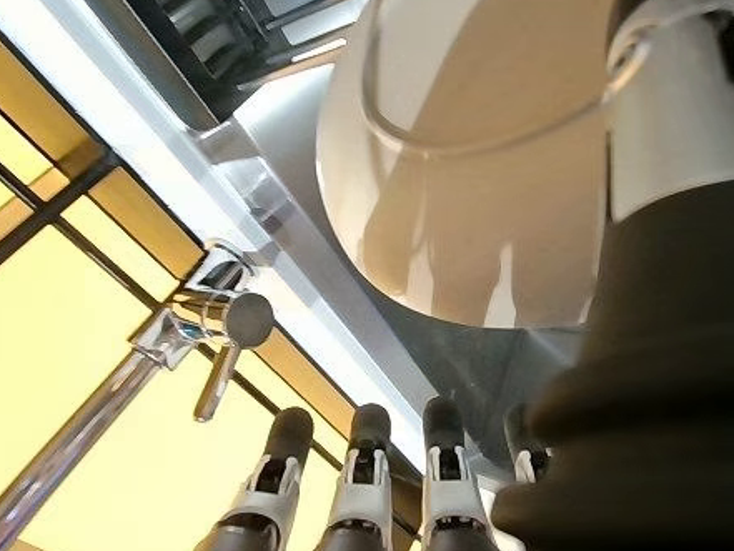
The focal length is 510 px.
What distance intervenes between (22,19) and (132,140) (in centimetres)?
8.7

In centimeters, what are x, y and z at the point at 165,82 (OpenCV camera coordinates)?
(-12.7, -12.3, 33.5)

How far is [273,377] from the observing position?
1.650 feet

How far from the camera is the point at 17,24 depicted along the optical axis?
1.055ft

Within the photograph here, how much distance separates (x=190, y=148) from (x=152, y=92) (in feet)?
0.136

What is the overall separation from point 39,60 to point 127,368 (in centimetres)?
20.4

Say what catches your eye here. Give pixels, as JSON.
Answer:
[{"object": "plate", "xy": [536, 130]}]

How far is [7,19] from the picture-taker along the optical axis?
320 millimetres

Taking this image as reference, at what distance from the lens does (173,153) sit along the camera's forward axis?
1.214 feet

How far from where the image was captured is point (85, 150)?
0.363 meters

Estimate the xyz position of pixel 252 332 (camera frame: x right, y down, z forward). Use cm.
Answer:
(-7.7, 3.9, 34.8)

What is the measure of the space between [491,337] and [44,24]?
428 mm

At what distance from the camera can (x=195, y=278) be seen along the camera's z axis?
392 millimetres

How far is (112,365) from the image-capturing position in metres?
0.397

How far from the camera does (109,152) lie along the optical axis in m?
0.372

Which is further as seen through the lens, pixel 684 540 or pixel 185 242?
pixel 185 242
